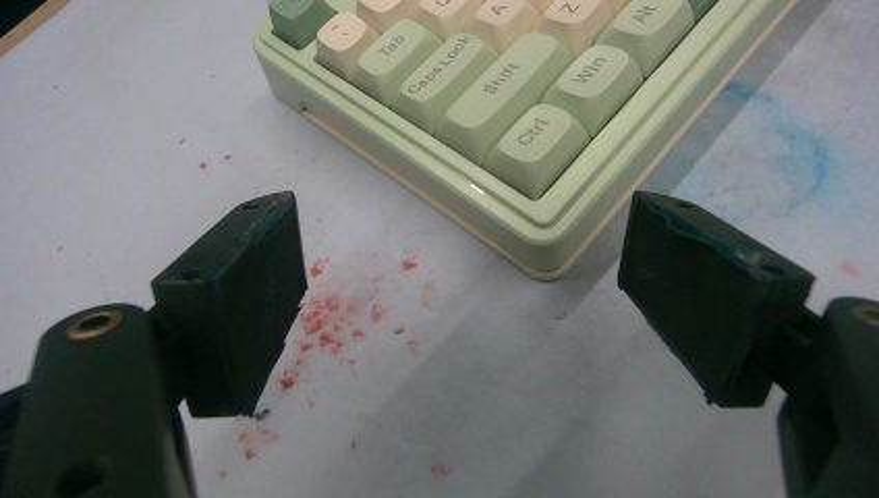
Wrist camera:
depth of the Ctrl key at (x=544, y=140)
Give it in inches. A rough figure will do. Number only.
4

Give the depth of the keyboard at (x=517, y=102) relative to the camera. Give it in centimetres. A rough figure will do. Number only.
12

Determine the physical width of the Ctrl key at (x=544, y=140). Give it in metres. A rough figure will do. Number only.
0.02

